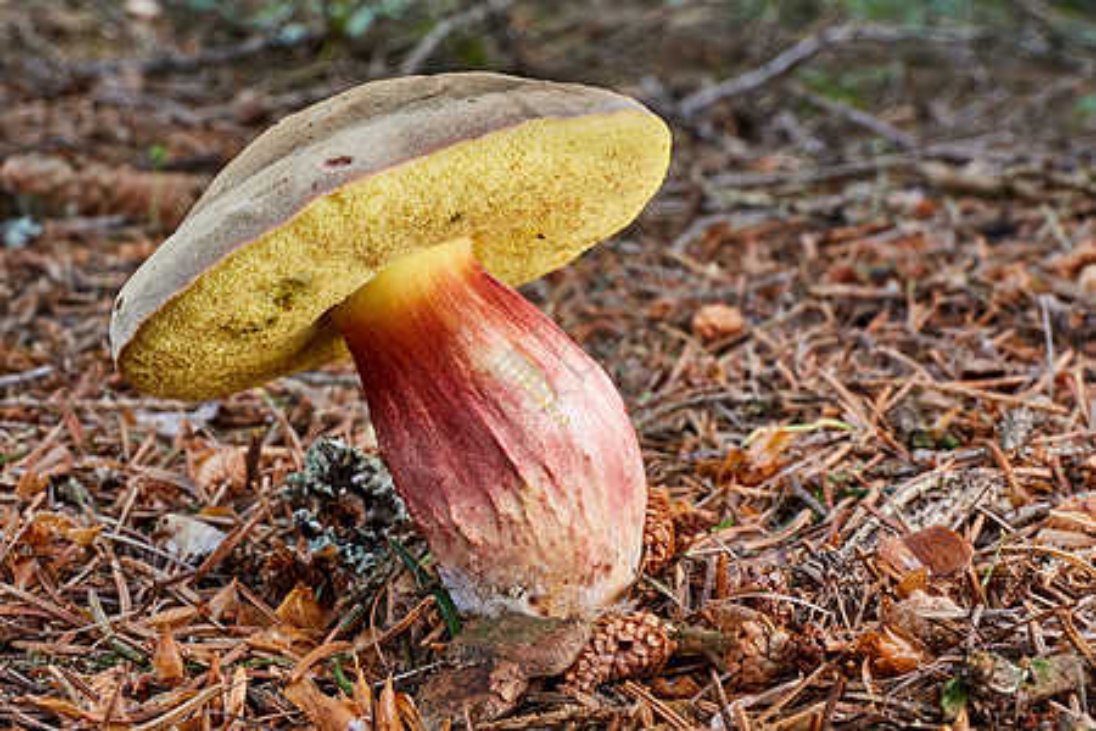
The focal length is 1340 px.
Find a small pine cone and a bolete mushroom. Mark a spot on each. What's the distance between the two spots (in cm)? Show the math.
Small pine cone: pixel (622, 651), depth: about 24.0 cm
Bolete mushroom: pixel (427, 313), depth: about 25.1 cm
Offset in the image plane: about 7.1 cm
Depth offset = 25.1 - 24.0 = 1.1 cm
Distance = sqrt(offset in the image plane^2 + depth offset^2) = sqrt(7.1^2 + 1.1^2) = 7.2 cm
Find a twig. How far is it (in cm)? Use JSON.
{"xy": [809, 49], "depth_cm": 61.3}
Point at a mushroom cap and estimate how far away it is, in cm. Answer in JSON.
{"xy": [378, 215], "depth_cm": 22.0}
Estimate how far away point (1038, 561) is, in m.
0.248
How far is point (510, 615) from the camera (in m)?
0.250
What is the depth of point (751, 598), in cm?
24.7
